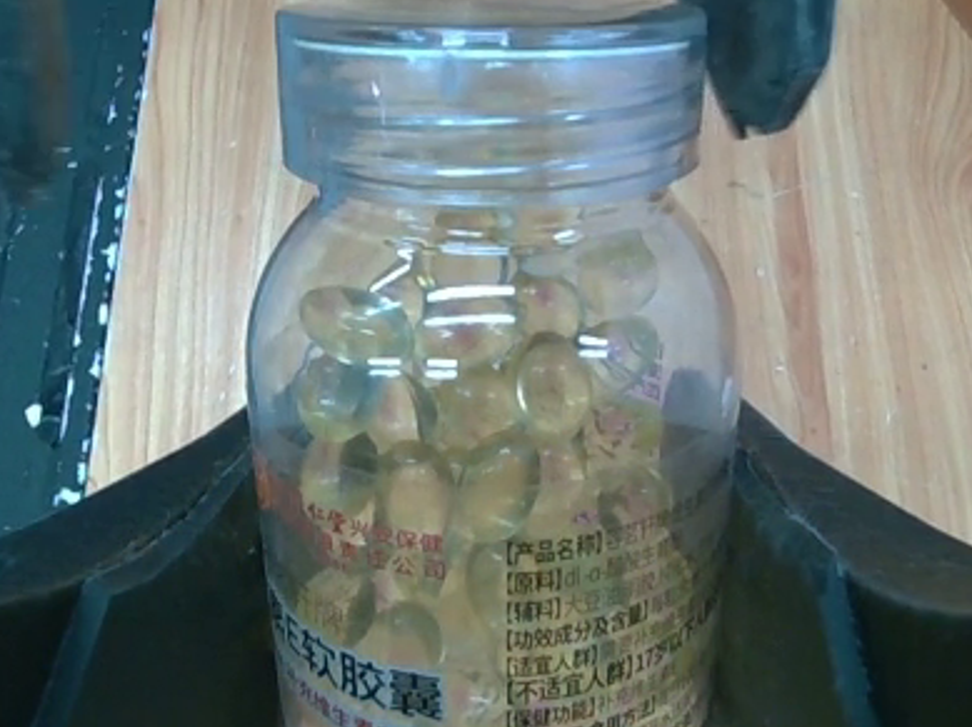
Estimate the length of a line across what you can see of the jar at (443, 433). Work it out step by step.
Physical span ≈ 4.7 cm
Edges: (253, 433), (730, 433)
Apparent span = 730 − 253 = 477 px
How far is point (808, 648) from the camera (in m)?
0.07
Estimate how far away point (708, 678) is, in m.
0.11
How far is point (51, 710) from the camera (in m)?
0.06
